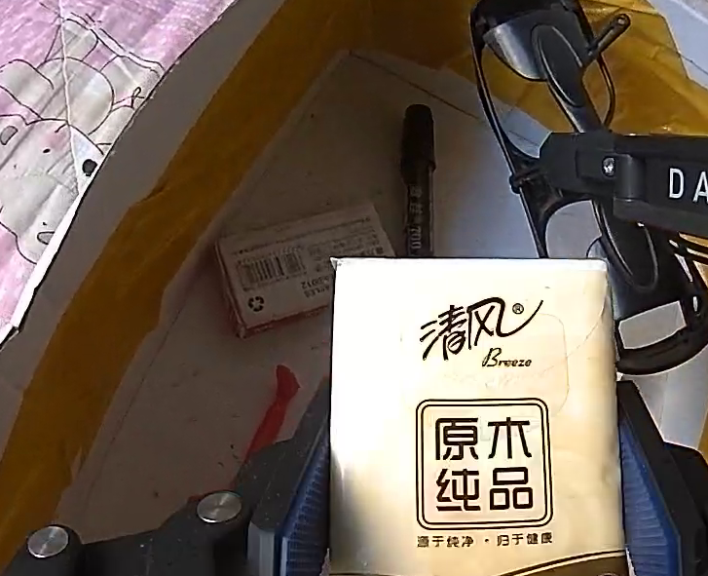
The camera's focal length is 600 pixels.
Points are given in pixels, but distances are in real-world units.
> What's the as-the-crow-flies distance from the point at (19, 144) to the point at (78, 200)?
171 millimeters.
> For the log: distance between the point at (649, 321) and the point at (102, 120)?
247 millimeters.
> Depth of the point at (506, 403) from the viewer?
99 millimeters.
